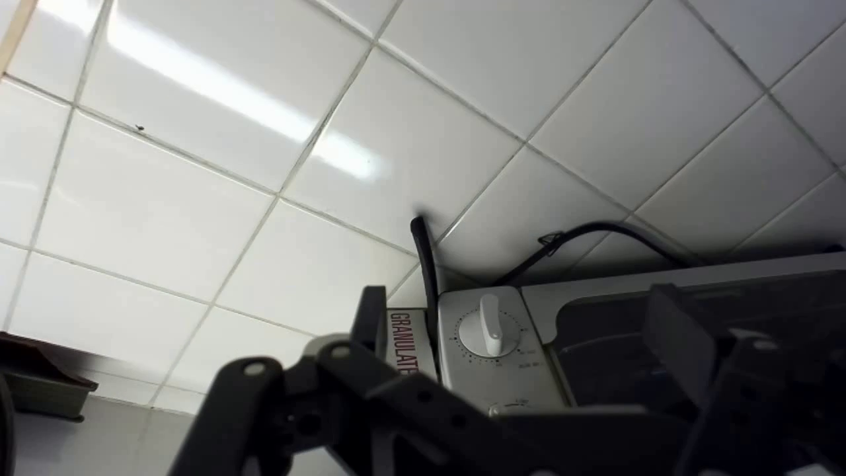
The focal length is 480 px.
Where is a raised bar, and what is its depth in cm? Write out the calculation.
Position in the image: (490, 318)
Edges: (487, 294), (495, 356)
Span in pixels = sqrt((495 - 487)**2 + (356 - 294)**2) = 63 px
Real span ~ 4.0 cm
Depth = focal length * real span / span in pixels = 480 * 4.0 / 63 = 30.5 cm
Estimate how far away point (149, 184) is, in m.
0.294
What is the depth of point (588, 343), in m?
0.327
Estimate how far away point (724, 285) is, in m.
0.358
